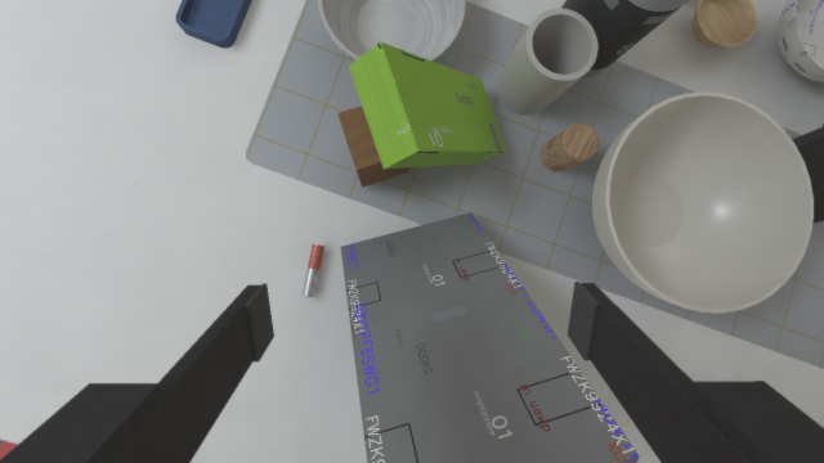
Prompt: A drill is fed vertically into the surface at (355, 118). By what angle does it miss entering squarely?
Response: about 0°

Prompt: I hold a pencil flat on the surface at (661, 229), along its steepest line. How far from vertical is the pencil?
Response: about 90°

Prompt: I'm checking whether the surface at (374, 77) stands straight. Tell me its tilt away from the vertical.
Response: about 49°

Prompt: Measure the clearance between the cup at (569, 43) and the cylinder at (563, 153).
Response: about 2.7 centimeters

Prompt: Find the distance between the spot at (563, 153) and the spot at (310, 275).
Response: about 23.1 centimeters

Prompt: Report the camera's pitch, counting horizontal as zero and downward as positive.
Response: about 84°

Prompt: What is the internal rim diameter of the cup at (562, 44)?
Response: about 4.6 centimeters

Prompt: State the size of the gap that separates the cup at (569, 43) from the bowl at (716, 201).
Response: about 5.1 centimeters

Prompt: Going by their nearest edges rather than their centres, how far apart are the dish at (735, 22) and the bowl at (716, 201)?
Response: about 9.3 centimeters

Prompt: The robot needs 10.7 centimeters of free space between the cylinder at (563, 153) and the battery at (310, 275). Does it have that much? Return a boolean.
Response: true

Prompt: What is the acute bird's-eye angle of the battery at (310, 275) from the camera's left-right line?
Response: about 79°

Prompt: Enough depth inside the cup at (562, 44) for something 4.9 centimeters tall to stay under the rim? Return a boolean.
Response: true

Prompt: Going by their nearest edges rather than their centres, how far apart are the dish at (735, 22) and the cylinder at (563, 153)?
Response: about 16.2 centimeters

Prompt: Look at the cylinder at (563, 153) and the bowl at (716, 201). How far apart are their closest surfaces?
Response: about 0.7 centimeters

